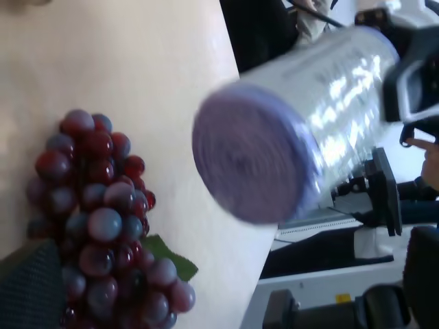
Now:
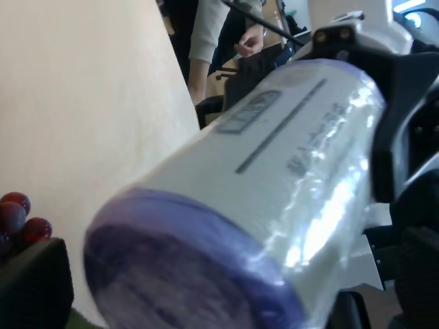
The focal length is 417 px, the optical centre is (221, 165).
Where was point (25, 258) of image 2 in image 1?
on the gripper
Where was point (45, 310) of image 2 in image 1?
on the gripper
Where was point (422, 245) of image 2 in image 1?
on the gripper
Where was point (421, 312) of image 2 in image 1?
on the gripper
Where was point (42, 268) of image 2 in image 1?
on the gripper
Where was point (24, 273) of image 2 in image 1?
on the gripper
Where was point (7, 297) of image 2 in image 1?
on the gripper
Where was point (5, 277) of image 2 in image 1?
on the gripper
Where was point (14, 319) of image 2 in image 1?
on the gripper
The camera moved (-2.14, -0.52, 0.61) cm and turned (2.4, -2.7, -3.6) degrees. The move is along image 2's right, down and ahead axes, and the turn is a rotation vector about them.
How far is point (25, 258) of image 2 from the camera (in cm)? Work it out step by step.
In image 1: it moves with the camera, so can't triangulate
Estimated depth: about 10.2 cm
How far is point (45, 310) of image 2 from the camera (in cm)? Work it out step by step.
In image 1: it moves with the camera, so can't triangulate
Estimated depth: about 10.1 cm
